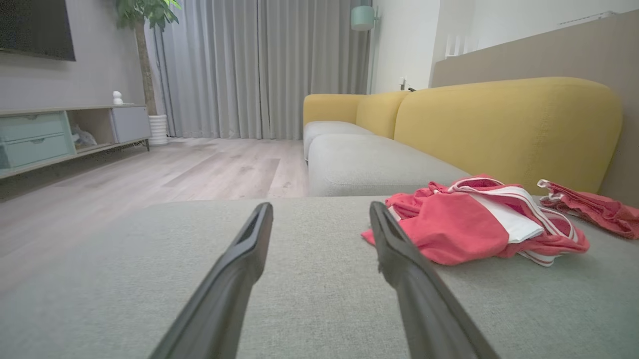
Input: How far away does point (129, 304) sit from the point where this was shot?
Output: 22.8 cm
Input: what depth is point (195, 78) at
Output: 347.9 cm
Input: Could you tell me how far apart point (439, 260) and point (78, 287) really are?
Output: 40.1 cm
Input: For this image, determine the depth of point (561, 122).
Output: 65.6 cm
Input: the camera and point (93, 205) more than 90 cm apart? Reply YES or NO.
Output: YES
